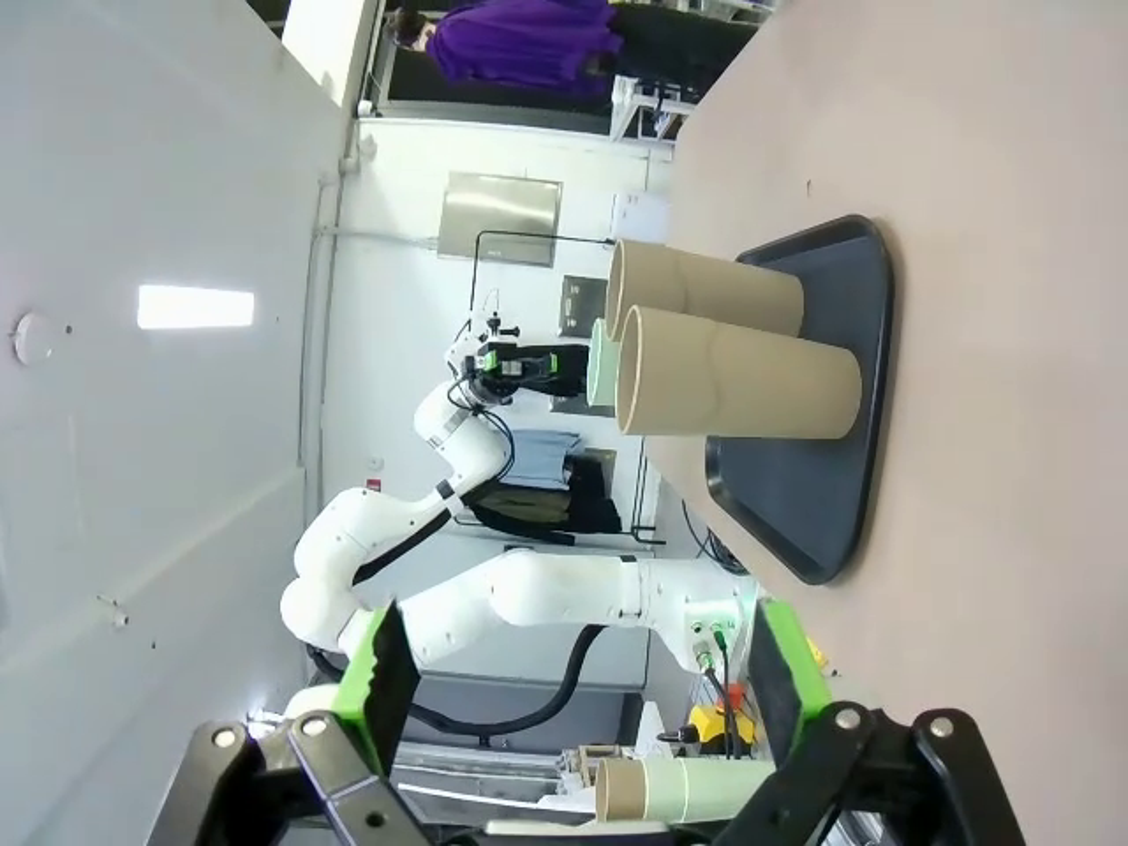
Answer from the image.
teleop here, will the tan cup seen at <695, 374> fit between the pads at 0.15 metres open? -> yes
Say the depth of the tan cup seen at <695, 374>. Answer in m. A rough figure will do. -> ~0.38 metres
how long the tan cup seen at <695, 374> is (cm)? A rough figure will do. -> ~17 centimetres
